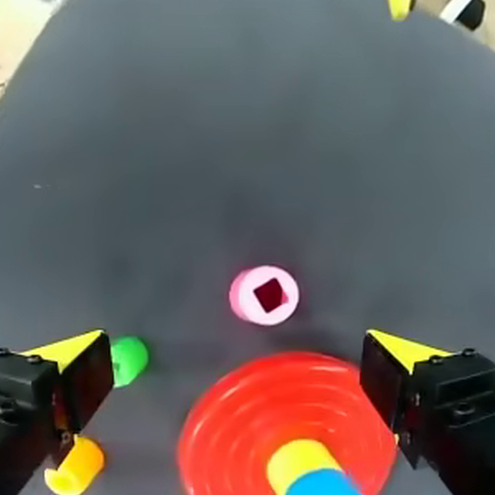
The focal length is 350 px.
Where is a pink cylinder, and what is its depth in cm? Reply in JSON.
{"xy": [263, 292], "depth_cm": 20.5}
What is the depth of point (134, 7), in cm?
30.2
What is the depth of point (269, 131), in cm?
28.3
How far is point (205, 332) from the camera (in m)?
0.240
